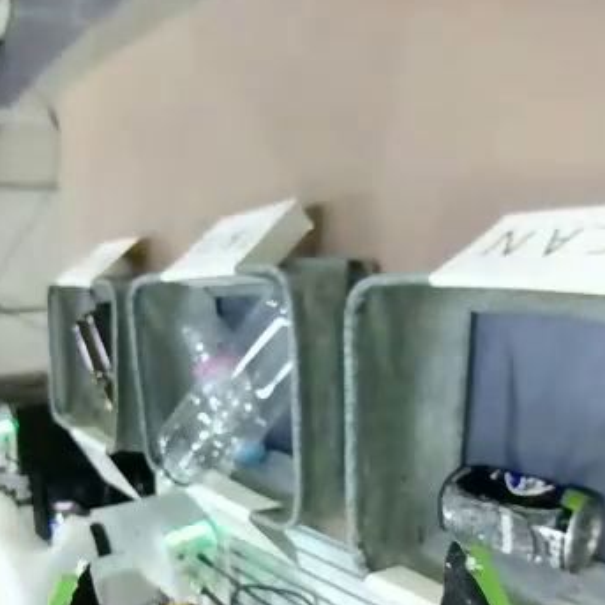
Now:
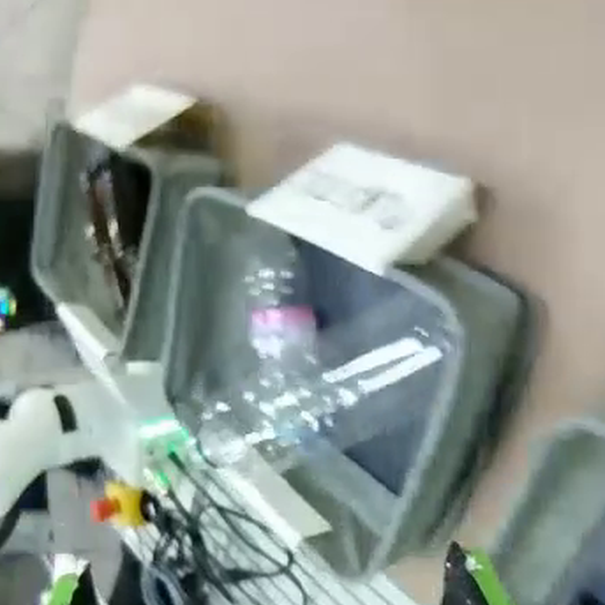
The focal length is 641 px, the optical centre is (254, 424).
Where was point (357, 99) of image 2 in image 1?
[231, 189]
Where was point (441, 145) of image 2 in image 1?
[285, 191]
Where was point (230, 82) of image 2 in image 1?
[157, 217]
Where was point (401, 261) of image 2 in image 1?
[252, 262]
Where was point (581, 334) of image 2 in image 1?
[404, 266]
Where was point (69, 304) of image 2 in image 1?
[81, 427]
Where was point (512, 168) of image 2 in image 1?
[328, 181]
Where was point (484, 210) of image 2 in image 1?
[319, 221]
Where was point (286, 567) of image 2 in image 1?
out of view
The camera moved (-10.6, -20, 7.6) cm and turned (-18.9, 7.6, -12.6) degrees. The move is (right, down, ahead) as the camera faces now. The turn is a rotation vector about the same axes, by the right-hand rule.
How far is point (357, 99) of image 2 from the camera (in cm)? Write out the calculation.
In image 1: (231, 189)
Lens distortion: too large to triangulate
Depth by eye ≈ 45.9 cm
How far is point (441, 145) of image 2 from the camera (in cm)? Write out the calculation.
In image 1: (285, 191)
Lens distortion: too large to triangulate
Depth by eye ≈ 41.4 cm
